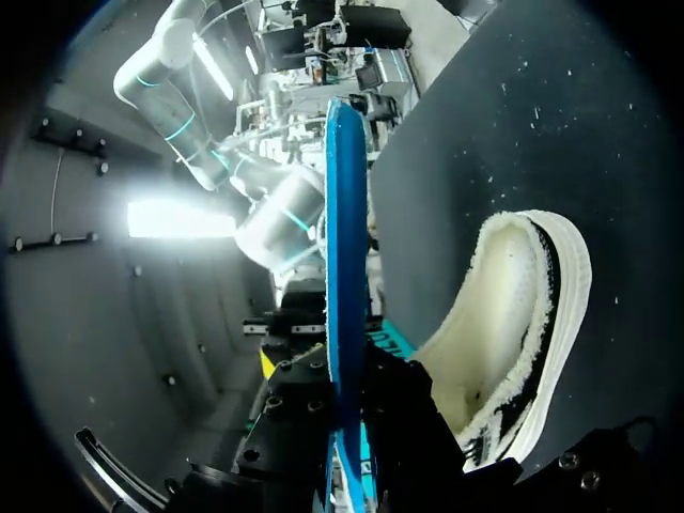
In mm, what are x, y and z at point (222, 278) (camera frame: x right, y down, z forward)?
(-2249, 282, 3594)

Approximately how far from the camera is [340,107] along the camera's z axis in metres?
0.060

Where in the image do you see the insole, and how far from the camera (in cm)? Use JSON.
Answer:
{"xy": [343, 245], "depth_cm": 6.8}

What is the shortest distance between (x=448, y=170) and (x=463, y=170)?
3.1 centimetres

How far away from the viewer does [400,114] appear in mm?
1687

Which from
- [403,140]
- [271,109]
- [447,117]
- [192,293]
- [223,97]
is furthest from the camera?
[223,97]

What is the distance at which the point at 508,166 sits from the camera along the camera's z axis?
0.131 metres

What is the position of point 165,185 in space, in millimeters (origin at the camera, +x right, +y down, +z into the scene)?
(-2445, -1029, 2136)

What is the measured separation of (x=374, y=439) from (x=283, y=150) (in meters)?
2.115

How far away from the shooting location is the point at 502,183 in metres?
0.143

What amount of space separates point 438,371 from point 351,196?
6.00 inches

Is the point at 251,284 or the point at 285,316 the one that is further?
the point at 251,284

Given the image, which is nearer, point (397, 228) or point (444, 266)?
point (444, 266)

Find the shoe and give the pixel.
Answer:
(514,321)

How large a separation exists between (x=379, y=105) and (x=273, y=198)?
206.1 cm

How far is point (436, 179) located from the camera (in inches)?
10.02

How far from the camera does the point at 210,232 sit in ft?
9.025

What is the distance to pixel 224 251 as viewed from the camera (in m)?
3.733

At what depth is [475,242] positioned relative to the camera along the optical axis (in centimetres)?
20.1
